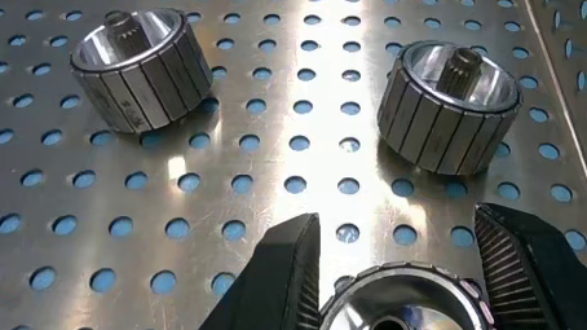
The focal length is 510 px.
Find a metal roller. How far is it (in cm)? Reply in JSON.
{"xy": [140, 69], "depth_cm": 15.3}
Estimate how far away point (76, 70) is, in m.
0.153
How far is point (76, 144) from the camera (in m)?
0.170
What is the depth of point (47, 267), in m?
0.143
